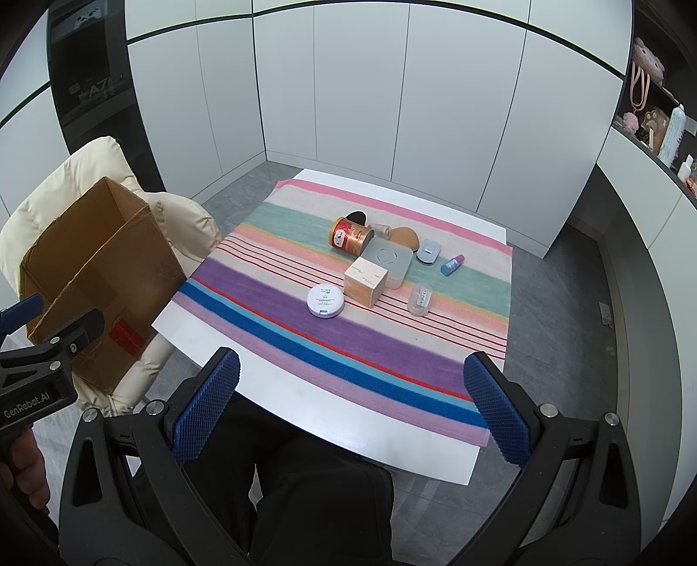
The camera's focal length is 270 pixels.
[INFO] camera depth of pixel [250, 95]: 125.5 centimetres.
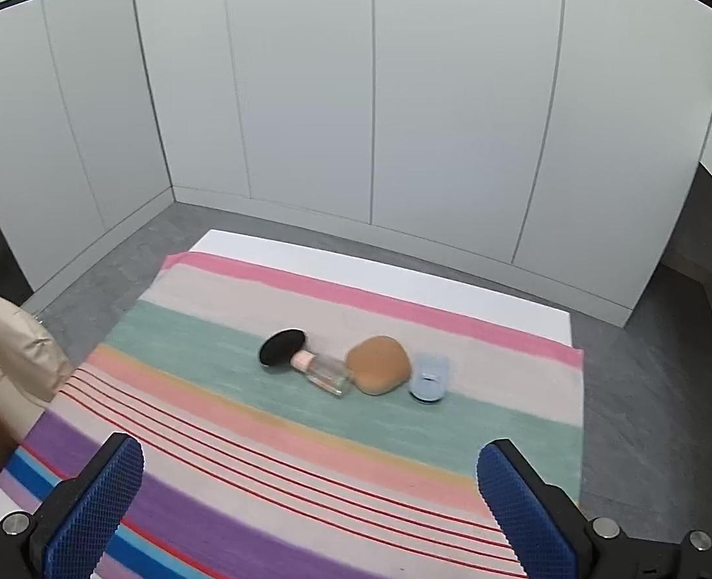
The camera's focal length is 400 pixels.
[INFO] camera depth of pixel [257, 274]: 52.0 centimetres.
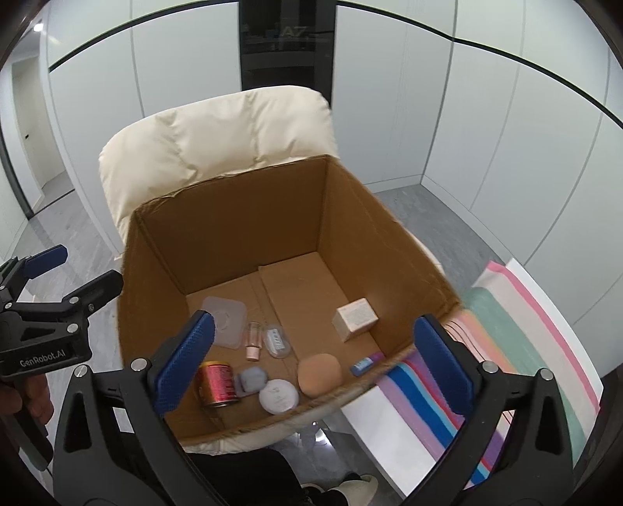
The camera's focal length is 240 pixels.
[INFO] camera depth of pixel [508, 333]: 31.6 centimetres.
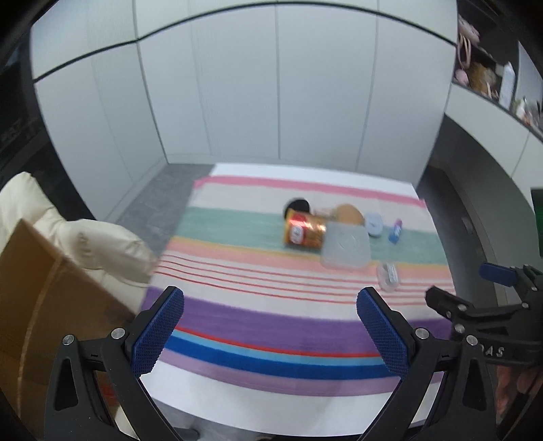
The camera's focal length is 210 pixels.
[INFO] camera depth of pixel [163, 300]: 8.7 centimetres.
